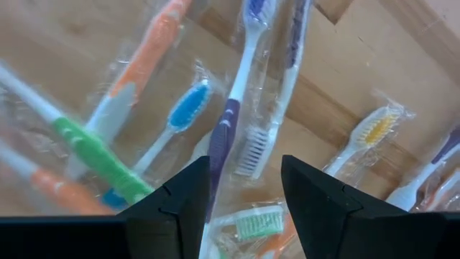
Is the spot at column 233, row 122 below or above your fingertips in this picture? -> Above.
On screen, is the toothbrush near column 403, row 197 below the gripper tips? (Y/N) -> Y.
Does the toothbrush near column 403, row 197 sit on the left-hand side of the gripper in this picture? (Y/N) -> N.
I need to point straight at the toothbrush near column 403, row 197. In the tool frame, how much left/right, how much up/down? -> Right 11.4 cm / down 4.9 cm.
